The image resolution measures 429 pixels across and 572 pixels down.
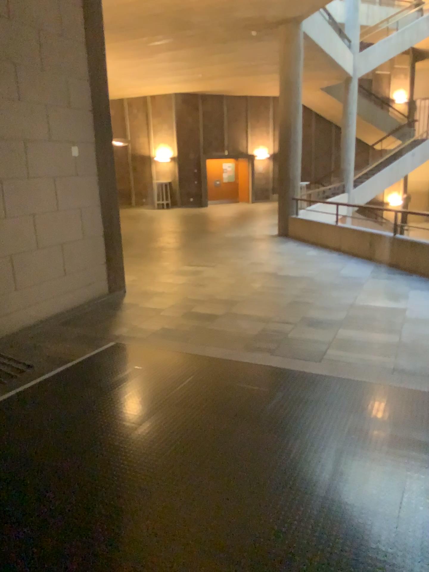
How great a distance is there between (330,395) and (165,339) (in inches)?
75.1

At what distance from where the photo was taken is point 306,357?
4270 mm

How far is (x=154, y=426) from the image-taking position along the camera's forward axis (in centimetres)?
303

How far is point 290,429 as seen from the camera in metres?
2.98

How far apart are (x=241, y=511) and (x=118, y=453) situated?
85 cm

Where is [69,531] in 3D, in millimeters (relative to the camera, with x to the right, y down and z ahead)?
(-642, 1122, 2078)

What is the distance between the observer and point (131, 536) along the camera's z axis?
206 cm

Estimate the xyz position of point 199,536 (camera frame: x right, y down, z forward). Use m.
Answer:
(-0.06, 1.13, 2.05)

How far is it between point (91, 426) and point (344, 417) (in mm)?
1670

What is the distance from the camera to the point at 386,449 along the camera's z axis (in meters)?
2.76

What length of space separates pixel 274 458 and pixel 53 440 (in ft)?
4.42

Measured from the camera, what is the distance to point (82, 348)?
15.0 ft

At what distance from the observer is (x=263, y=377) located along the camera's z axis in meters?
3.85

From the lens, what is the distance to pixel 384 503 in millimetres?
2283

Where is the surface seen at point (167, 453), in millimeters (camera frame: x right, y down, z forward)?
(-267, 1009, 2709)

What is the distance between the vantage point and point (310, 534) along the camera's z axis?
2080mm
